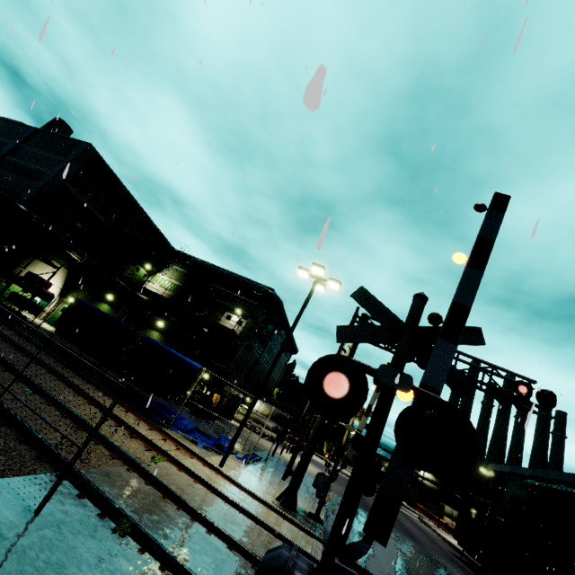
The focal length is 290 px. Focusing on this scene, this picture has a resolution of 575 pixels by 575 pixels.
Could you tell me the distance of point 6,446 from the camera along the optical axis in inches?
214

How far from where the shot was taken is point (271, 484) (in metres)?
13.7

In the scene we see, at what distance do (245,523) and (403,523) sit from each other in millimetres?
31024

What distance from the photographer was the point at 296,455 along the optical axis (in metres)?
11.6

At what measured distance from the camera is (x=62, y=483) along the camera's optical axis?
5.25 m

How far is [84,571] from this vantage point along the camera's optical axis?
376 centimetres

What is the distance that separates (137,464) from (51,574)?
4.11m

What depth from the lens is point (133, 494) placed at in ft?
20.4

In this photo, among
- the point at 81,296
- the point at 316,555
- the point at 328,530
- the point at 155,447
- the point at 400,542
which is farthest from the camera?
the point at 81,296

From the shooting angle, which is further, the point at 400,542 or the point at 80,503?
the point at 400,542

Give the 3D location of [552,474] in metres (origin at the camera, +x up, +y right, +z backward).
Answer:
(-18.10, 25.65, -27.78)

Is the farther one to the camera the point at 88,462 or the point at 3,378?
the point at 3,378

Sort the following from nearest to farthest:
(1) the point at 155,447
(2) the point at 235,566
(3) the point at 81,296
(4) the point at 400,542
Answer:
1. (2) the point at 235,566
2. (1) the point at 155,447
3. (4) the point at 400,542
4. (3) the point at 81,296

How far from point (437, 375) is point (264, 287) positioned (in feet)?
100

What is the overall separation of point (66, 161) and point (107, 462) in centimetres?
2801

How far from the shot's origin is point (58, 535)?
4.09m

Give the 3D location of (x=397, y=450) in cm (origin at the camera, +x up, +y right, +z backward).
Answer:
(-187, 126, -329)

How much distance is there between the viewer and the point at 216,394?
1065 inches

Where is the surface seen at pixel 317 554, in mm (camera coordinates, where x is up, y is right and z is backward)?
(-7859, 885, -8453)

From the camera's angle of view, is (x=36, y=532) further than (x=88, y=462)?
No

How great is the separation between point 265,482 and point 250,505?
457 cm

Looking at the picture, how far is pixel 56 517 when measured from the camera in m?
4.38

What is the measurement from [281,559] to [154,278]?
3955 cm
